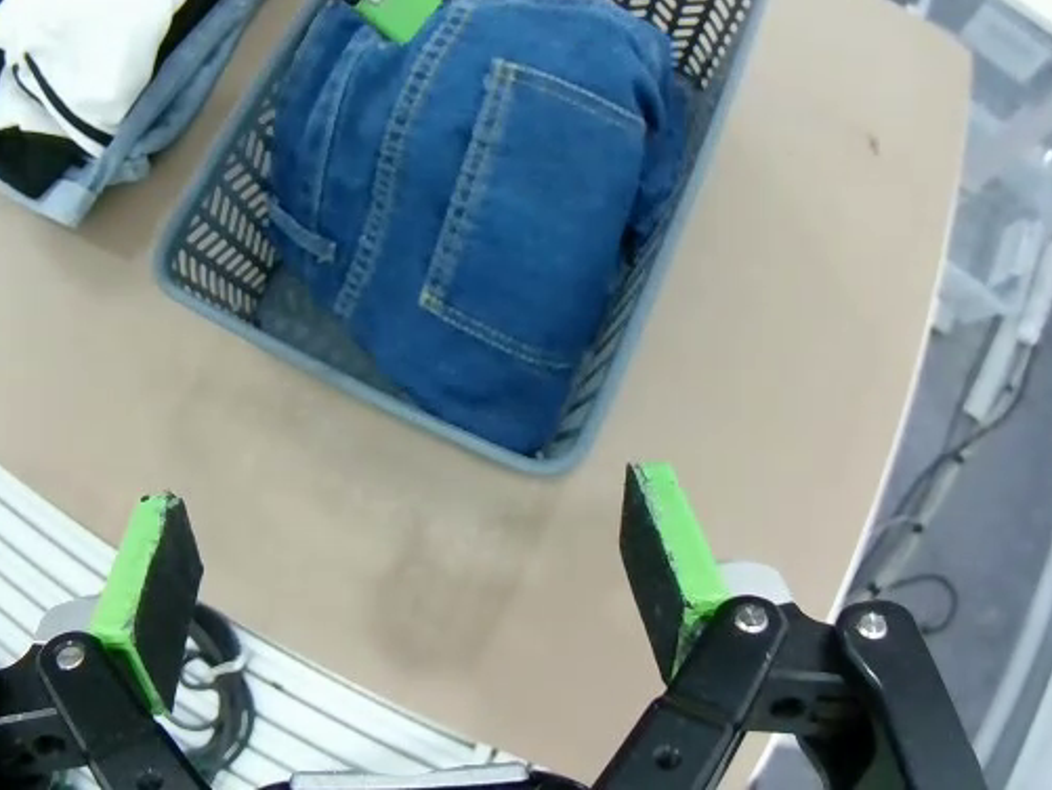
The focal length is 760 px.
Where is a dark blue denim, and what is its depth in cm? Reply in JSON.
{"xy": [473, 175], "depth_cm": 35.2}
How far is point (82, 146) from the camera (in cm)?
46.9
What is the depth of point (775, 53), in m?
0.49
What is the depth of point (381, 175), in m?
0.37
